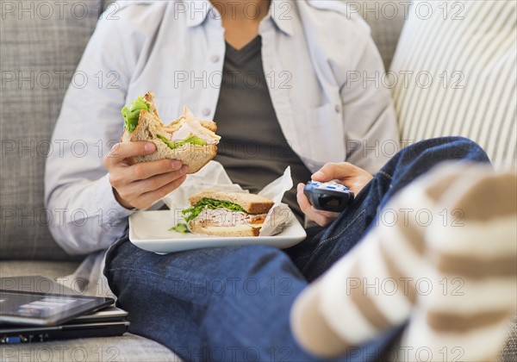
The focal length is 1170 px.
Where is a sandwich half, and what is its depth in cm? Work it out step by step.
Position in the image: (170, 136)
Endpoints: (122, 115), (216, 152)
Size in the image = sqrt((216 - 122)^2 + (152 - 115)^2) = 101 px
Physical size ≈ 13.3 cm
Distance = focal length * physical size / size in the image = 1170 * 13.3 / 101 = 154.1 cm
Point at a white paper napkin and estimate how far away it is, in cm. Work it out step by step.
Position in the image: (224, 184)
Endpoints: (165, 196), (291, 211)
Size in the image = sqrt((291 - 165)^2 + (211 - 196)^2) = 127 px
Physical size ≈ 18.5 cm
Distance = focal length * physical size / size in the image = 1170 * 18.5 / 127 = 170.4 cm
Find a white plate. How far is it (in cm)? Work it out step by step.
Position in the image: (174, 241)
Endpoints: (129, 233), (303, 238)
Size in the image = sqrt((303 - 129)^2 + (238 - 233)^2) = 174 px
Physical size ≈ 23.6 cm
Distance = focal length * physical size / size in the image = 1170 * 23.6 / 174 = 158.7 cm
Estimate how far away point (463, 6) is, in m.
1.83
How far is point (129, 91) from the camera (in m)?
1.77
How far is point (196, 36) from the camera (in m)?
1.81
